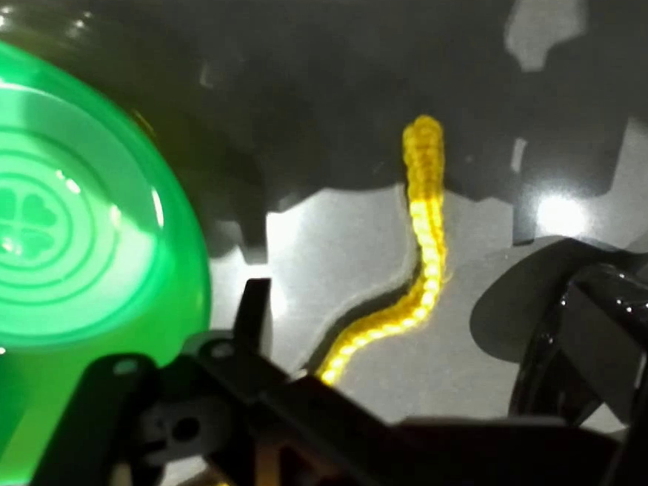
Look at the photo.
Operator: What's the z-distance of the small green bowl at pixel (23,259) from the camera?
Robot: 6.2 in
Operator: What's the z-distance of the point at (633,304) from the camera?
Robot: 7.5 in
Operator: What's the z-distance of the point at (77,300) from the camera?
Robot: 6.5 in
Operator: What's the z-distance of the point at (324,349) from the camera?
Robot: 7.9 in
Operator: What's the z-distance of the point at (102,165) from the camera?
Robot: 5.8 in
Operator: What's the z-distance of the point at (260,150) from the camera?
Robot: 6.6 in
